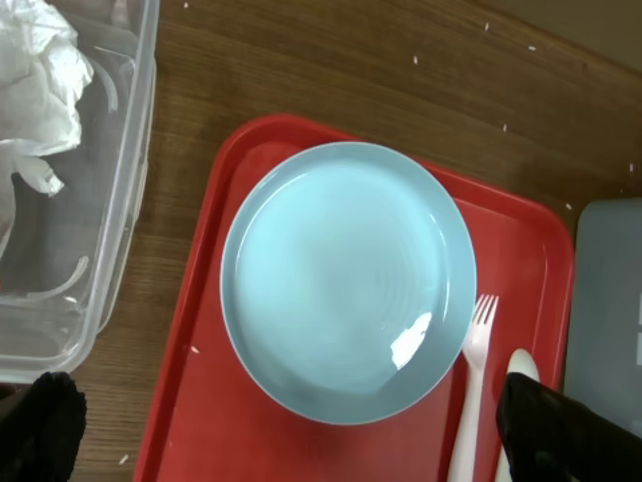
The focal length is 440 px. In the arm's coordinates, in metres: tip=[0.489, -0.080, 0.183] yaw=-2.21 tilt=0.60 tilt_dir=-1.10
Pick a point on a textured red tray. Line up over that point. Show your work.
Textured red tray: at (224, 435)
Where the gripper would land: (202, 315)
Error right in the picture ≈ 0.014 m
Error up in the picture ≈ -0.076 m
Picture right, in the arm's axes = (cos(yaw), sin(yaw)) = (cos(-2.21), sin(-2.21)) = (-0.597, -0.803)
Picture up, in the arm's axes = (-sin(yaw), cos(yaw)) = (0.803, -0.597)
Move = error right · picture right + error up · picture up = 0.014 · (-0.597, -0.803) + (-0.076) · (0.803, -0.597) = (-0.069, 0.034) m
Target = tip + move = (0.489, -0.080) + (-0.069, 0.034) = (0.420, -0.046) m
Distance to move = √((-0.069)² + 0.034²) = 0.077 m
Lined up to begin with (within 0.02 m)? 0.077 ≥ 0.02, so no
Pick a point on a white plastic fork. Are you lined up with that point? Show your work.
White plastic fork: at (475, 347)
Where the gripper would land: (202, 315)
Error right in the picture ≈ 0.203 m
Error up in the picture ≈ -0.027 m
Picture right, in the arm's axes = (cos(yaw), sin(yaw)) = (cos(-2.21), sin(-2.21)) = (-0.597, -0.803)
Picture up, in the arm's axes = (-sin(yaw), cos(yaw)) = (0.803, -0.597)
Move = error right · picture right + error up · picture up = 0.203 · (-0.597, -0.803) + (-0.027) · (0.803, -0.597) = (-0.143, -0.147) m
Target = tip + move = (0.489, -0.080) + (-0.143, -0.147) = (0.346, -0.227) m
Distance to move = √((-0.143)² + (-0.147)²) = 0.205 m
Lined up (within 0.02 m)? 0.205 ≥ 0.02, so no
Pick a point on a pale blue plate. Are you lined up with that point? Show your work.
Pale blue plate: at (351, 275)
Where the gripper would land: (202, 315)
Error right in the picture ≈ 0.101 m
Error up in the picture ≈ 0.027 m
Picture right, in the arm's axes = (cos(yaw), sin(yaw)) = (cos(-2.21), sin(-2.21)) = (-0.597, -0.803)
Picture up, in the arm's axes = (-sin(yaw), cos(yaw)) = (0.803, -0.597)
Move = error right · picture right + error up · picture up = 0.101 · (-0.597, -0.803) + 0.027 · (0.803, -0.597) = (-0.039, -0.097) m
Target = tip + move = (0.489, -0.080) + (-0.039, -0.097) = (0.450, -0.177) m
Distance to move = √((-0.039)² + (-0.097)²) = 0.105 m
Lined up (within 0.02 m)? 0.105 ≥ 0.02, so no
